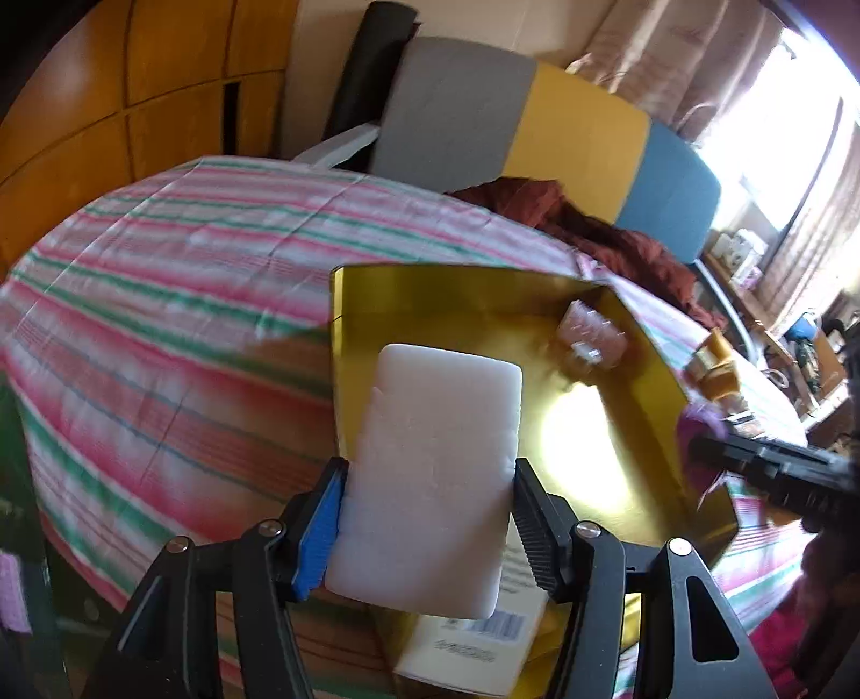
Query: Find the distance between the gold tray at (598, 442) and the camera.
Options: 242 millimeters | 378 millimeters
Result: 242 millimeters
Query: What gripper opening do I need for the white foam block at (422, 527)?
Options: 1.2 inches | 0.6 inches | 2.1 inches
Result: 2.1 inches
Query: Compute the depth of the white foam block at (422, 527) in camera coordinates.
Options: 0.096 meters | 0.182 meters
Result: 0.096 meters
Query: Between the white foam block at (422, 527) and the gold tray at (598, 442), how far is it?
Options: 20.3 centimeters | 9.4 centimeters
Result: 20.3 centimeters
